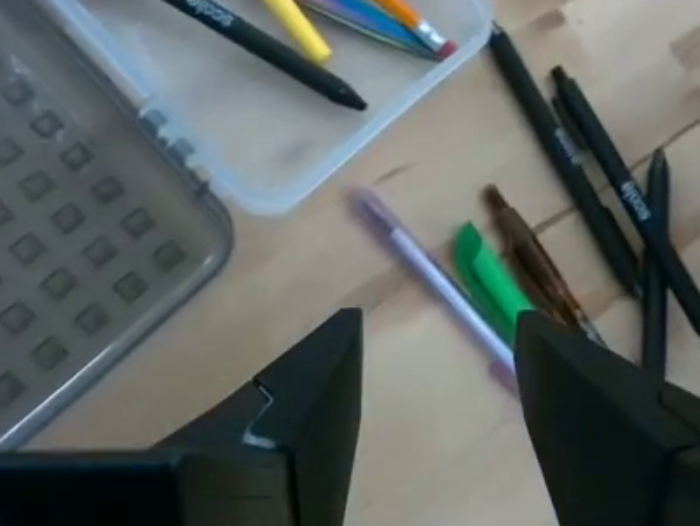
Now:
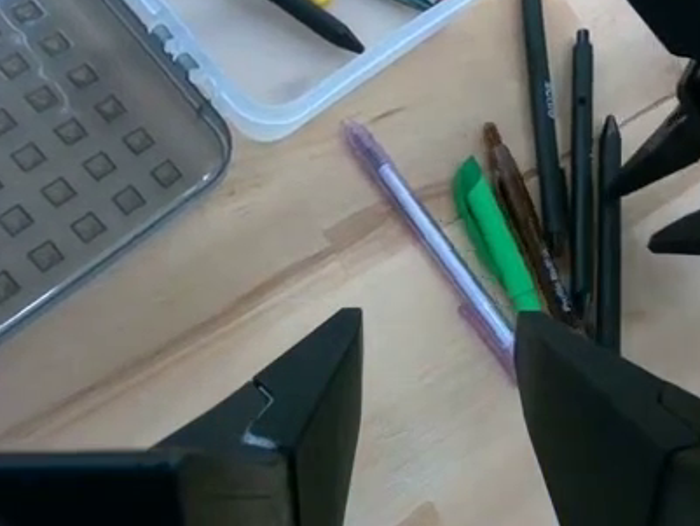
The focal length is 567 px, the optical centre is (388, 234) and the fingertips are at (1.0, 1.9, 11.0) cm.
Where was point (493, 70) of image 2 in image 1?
[500, 120]
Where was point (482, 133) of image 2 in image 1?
[485, 196]
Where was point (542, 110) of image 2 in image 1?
[562, 155]
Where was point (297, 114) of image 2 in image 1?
[300, 186]
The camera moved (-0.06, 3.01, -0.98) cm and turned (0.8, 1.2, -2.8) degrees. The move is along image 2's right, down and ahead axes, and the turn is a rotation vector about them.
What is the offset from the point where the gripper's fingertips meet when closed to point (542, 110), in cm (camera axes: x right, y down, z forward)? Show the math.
Same point in image 1: (562, 155)
Lens distortion: small
Without the rotation = (562, 155) rotated by (-0.8, -1.2, 2.8) degrees = (552, 172)
Disparity in y = 172 - 110 = 62 px
Pixels from centre = 172 - 234 = -62 px
Depth = (focal length · move down - pixels from centre · move ahead) / disparity = (567 · 3.01 - (-62) · (-0.98)) / 62 = (1706.67 - 60.76) / 62 = 1645.91 / 62 = 26.5 cm
Right of the camera = (x - centre x) · depth / focal length = (542 - 388) · 26.5 / 567 = 7.2 cm
Down from the camera = (y - centre y) · depth / focal length = (110 - 234) · 26.5 / 567 = -5.8 cm
Offset = (right, down, depth) - fingertips = (7.2, -5.8, 26.5) - (1.0, 1.9, 11.0) = (6.2, -7.7, 15.5) cm
Between the fingers? no
